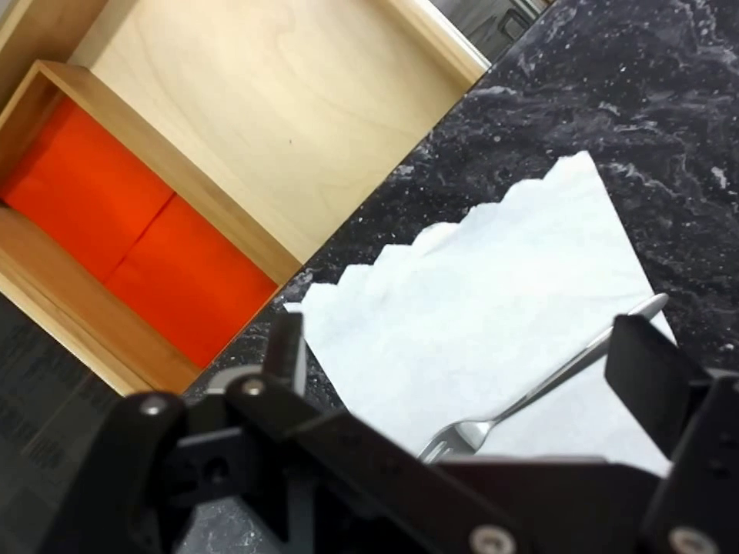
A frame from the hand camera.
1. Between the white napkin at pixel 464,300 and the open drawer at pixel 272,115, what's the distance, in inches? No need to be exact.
10
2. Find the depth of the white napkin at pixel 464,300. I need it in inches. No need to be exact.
13
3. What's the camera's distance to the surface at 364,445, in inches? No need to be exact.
4
